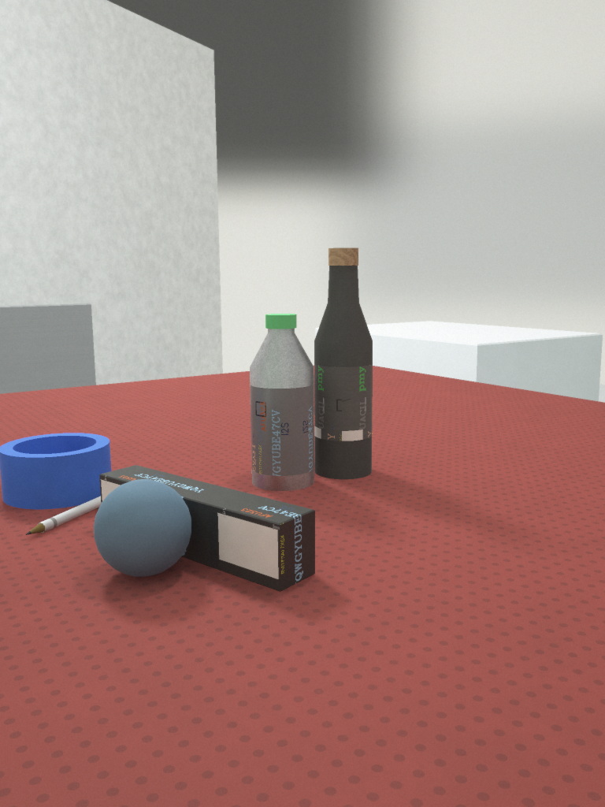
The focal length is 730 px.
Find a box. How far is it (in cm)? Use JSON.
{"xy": [237, 529], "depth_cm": 49.7}
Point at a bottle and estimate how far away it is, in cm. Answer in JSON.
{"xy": [343, 376], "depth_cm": 72.1}
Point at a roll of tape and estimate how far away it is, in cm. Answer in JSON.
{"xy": [53, 471], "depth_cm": 64.9}
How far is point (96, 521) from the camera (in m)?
0.490
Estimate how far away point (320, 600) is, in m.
0.467
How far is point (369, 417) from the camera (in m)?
0.744
